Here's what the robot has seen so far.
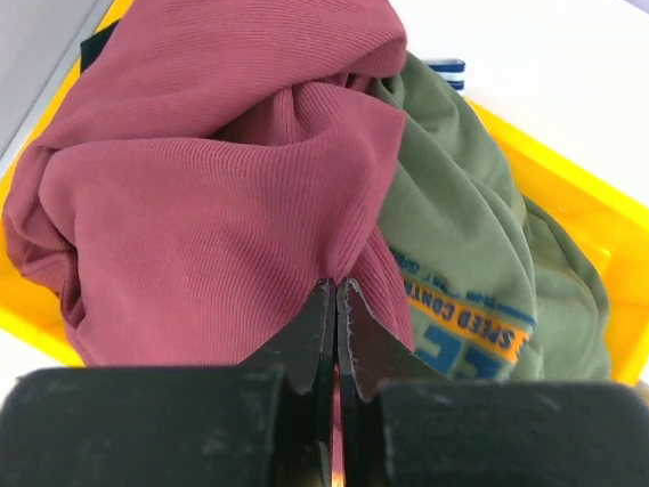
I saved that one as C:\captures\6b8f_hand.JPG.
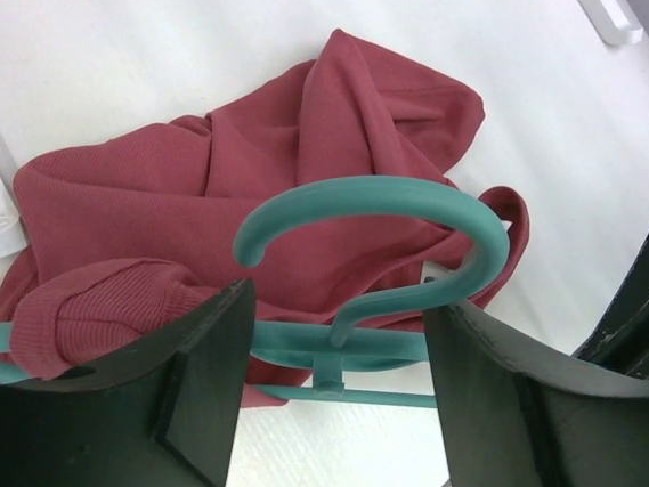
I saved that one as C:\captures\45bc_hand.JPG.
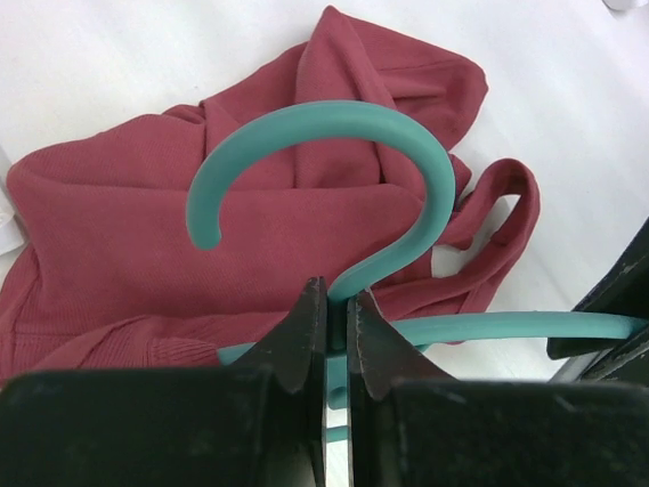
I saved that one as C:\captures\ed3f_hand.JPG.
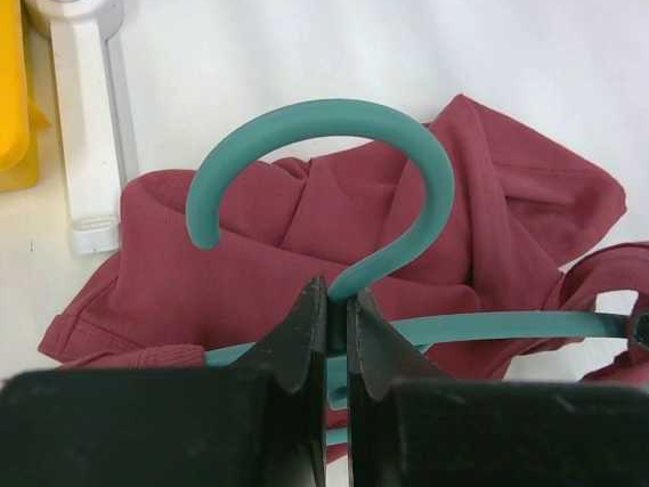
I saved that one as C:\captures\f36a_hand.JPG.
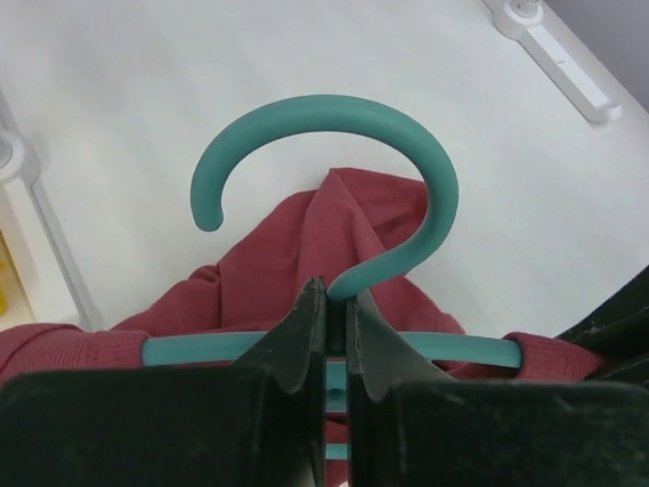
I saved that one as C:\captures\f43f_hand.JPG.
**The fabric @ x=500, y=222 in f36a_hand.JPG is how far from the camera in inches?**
roughly 11.2 inches

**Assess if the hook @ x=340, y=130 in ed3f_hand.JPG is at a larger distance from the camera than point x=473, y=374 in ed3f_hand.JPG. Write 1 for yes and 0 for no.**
0

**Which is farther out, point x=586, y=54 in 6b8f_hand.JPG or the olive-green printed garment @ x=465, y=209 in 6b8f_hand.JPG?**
point x=586, y=54 in 6b8f_hand.JPG

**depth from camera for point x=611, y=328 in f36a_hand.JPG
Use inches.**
roughly 6.2 inches

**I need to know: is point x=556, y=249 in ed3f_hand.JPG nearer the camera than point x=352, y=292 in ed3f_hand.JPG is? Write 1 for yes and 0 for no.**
0

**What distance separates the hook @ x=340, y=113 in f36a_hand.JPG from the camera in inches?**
roughly 3.2 inches

